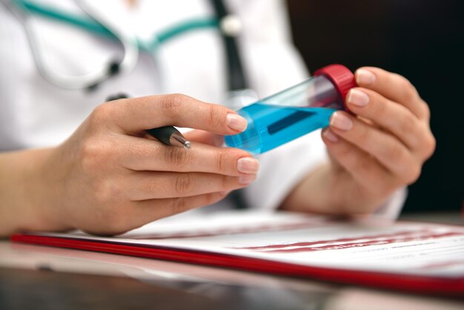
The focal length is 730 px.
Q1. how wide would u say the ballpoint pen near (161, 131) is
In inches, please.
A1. 0.4 inches.

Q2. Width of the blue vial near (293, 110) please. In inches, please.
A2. 1.3 inches.

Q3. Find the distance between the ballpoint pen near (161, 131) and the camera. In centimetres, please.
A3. 44.3 centimetres.

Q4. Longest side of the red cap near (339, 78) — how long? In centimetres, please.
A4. 3.3 centimetres.

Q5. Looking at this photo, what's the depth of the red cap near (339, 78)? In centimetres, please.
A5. 49.2 centimetres.

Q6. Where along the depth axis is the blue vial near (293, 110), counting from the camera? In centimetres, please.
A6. 48.2 centimetres.

